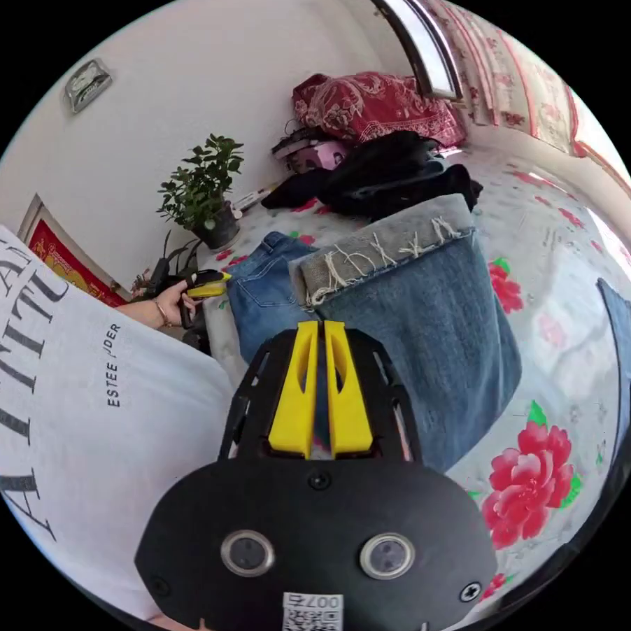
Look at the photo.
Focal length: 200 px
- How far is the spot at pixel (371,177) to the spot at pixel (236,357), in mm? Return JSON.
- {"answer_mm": 569}
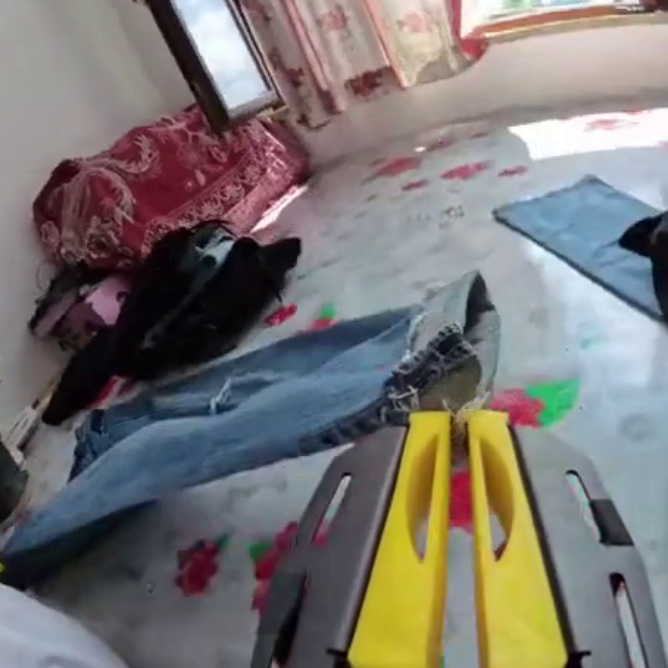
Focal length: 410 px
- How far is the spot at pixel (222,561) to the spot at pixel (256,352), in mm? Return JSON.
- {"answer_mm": 422}
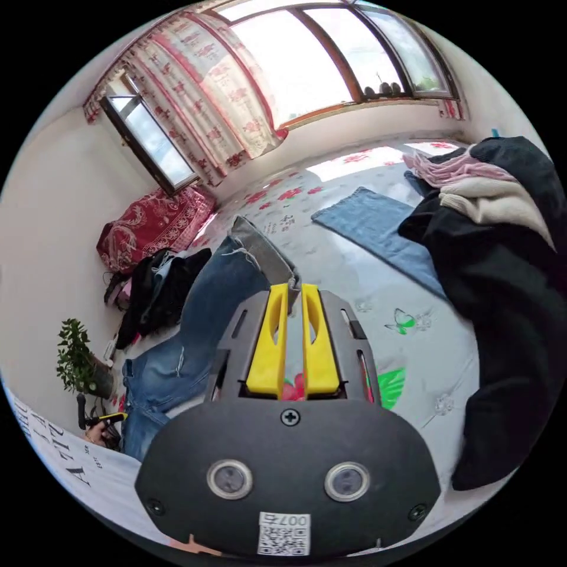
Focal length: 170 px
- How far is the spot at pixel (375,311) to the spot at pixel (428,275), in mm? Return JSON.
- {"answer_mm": 141}
